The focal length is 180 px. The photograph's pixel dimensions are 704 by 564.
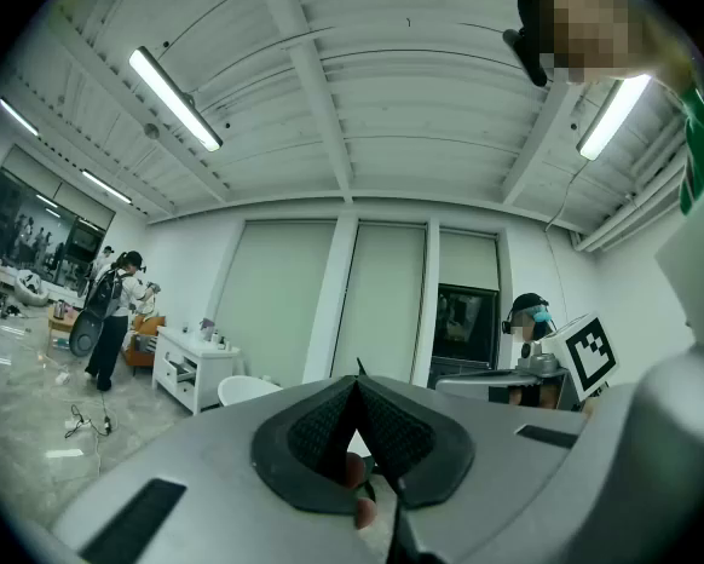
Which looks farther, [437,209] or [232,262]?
[232,262]

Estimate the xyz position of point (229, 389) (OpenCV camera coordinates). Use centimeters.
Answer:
(-94.6, 82.2, 113.4)

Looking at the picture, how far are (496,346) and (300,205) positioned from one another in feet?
8.99

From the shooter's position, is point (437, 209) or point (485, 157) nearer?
point (485, 157)

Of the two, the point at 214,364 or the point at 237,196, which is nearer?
the point at 214,364

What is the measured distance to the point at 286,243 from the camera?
2.29 metres

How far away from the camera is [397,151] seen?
1494mm

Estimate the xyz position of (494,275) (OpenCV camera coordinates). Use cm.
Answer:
(151.9, -7.8, 168.1)

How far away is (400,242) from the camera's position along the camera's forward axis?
2.00 m

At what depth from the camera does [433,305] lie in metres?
1.56

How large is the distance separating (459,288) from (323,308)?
4.559 feet

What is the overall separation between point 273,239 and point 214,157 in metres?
1.32

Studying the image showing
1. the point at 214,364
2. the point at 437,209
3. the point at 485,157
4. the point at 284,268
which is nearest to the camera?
the point at 485,157

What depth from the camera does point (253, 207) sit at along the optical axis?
2.40 meters

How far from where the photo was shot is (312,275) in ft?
6.79

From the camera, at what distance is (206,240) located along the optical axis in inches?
96.75

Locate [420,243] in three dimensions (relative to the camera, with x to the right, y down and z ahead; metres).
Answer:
(0.758, -0.426, 1.952)

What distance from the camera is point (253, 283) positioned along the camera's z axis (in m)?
2.20

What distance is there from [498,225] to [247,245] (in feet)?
10.51

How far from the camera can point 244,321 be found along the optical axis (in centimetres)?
205.1

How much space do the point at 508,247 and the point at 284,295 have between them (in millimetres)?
2493

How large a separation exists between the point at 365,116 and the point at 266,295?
210.8 centimetres

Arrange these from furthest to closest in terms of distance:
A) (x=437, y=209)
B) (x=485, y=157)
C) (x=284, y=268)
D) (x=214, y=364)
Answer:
(x=284, y=268) > (x=437, y=209) > (x=214, y=364) > (x=485, y=157)
